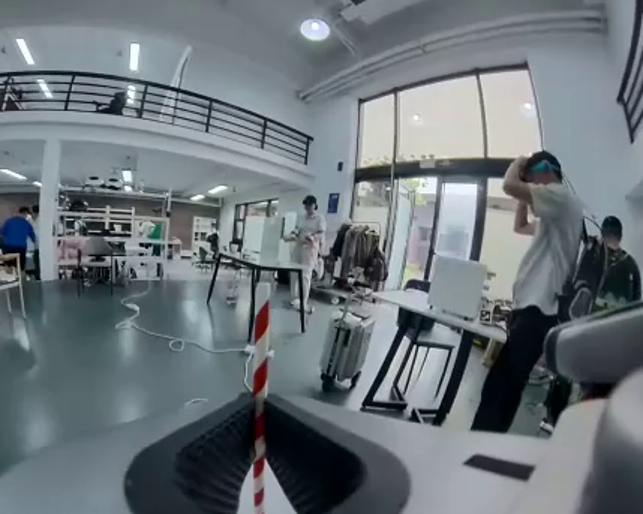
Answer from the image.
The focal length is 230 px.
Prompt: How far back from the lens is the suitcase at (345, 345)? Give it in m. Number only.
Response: 1.45

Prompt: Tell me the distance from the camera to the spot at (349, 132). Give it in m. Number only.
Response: 5.07

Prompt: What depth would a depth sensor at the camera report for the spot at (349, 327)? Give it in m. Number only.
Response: 1.44

